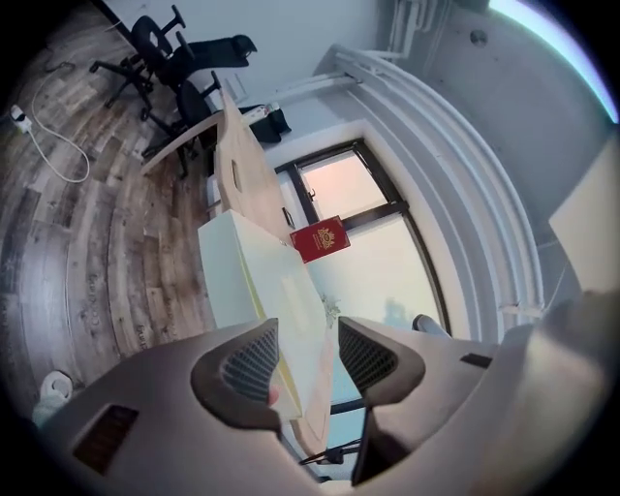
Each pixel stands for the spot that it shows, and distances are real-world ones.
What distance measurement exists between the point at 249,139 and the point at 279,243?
671 millimetres

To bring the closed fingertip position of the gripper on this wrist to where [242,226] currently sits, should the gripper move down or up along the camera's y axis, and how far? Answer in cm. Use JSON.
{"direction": "up", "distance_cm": 7.7}

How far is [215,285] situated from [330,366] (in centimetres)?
61.6

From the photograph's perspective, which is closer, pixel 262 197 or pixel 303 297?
pixel 303 297

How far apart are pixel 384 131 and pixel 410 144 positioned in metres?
0.280

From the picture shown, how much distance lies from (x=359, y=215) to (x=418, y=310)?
3.412 feet

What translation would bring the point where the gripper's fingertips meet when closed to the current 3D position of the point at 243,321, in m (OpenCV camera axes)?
(-0.074, 0.022, 0.022)

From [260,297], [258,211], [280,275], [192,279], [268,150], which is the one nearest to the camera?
[260,297]

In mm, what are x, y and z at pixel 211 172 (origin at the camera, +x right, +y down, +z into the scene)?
(-1103, -838, 1381)

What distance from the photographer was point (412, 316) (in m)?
1.103

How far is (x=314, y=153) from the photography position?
4.649ft

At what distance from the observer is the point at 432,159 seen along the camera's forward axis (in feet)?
2.880

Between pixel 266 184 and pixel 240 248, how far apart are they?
603 mm

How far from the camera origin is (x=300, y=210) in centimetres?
139.3

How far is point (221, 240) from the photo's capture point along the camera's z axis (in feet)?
0.471

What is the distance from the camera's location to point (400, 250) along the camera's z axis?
122.0 cm

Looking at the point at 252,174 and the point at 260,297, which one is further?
the point at 252,174

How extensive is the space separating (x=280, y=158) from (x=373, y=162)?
961 millimetres

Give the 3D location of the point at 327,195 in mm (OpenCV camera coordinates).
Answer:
(191, -518, 1418)

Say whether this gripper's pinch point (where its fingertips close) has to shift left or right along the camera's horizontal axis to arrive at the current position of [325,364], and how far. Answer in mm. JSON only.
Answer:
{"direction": "right", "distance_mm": 50}

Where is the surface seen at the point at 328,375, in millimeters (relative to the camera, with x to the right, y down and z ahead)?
(72, 466, 426)

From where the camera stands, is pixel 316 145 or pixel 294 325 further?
pixel 316 145

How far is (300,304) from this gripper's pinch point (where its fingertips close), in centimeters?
14.0

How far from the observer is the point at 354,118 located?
115.7cm

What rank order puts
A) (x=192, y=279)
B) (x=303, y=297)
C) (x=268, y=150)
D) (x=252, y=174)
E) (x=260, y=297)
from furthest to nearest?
(x=268, y=150)
(x=192, y=279)
(x=252, y=174)
(x=303, y=297)
(x=260, y=297)

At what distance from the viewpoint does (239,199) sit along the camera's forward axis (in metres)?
0.306

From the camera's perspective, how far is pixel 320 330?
28.3 cm
